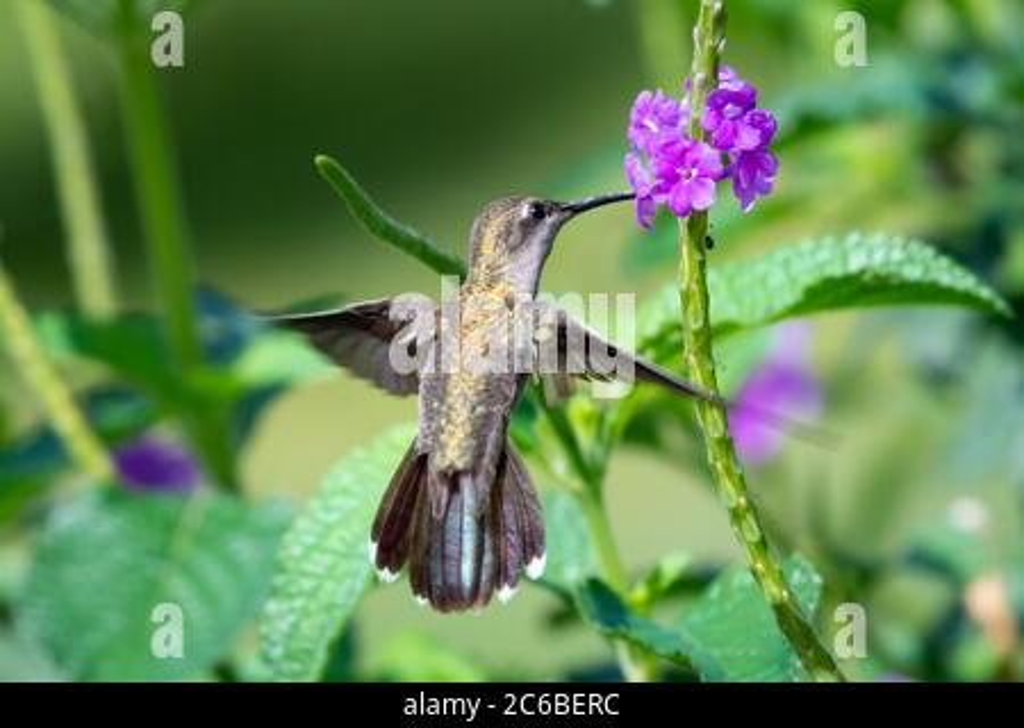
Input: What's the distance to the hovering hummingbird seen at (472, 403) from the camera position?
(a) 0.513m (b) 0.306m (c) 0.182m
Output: (a) 0.513m
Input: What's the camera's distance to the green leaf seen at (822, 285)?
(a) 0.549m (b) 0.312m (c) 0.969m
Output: (a) 0.549m
